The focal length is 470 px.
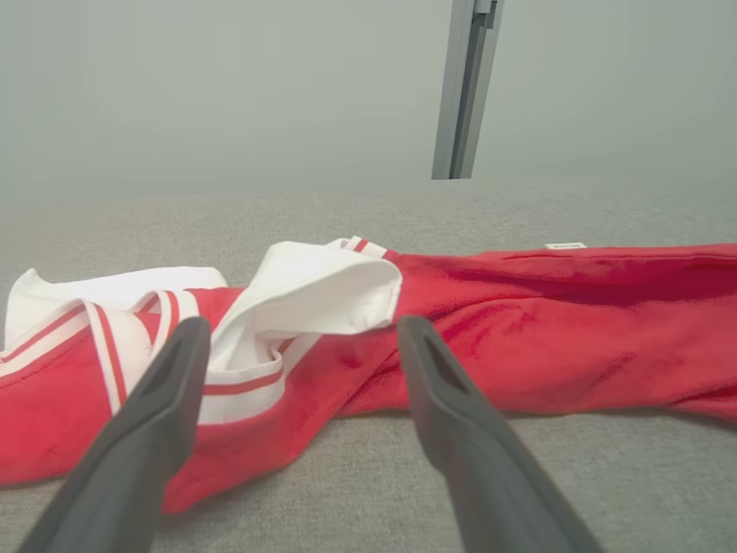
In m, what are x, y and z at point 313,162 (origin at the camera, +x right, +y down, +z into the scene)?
(-0.087, -0.180, 0.743)

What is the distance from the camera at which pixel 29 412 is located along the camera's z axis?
18.6 centimetres

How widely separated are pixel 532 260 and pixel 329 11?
0.531m

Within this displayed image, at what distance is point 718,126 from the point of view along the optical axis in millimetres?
824

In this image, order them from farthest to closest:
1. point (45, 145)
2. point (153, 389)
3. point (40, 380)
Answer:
1. point (45, 145)
2. point (40, 380)
3. point (153, 389)

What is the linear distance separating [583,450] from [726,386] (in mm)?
73

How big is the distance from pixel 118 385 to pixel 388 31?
62.4 centimetres

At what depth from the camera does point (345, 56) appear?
66.5 centimetres

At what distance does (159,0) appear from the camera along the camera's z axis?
57.9 centimetres

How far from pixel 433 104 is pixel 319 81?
178mm

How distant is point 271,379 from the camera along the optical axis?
173 mm

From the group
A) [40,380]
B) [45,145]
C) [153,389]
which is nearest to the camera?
[153,389]

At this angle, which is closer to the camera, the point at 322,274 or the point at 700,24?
the point at 322,274

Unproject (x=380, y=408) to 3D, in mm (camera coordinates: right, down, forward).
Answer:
(4, 57, 211)

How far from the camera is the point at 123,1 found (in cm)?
57.0

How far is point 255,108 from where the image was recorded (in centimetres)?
67.9

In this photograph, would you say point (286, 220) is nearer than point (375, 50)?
Yes

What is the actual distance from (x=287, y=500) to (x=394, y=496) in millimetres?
41

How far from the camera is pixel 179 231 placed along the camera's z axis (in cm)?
36.0

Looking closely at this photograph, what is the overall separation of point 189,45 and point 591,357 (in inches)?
24.72

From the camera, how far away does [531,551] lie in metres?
0.059

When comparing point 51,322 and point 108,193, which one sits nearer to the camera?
point 51,322

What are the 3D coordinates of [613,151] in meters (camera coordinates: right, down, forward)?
(0.401, -0.207, 0.826)
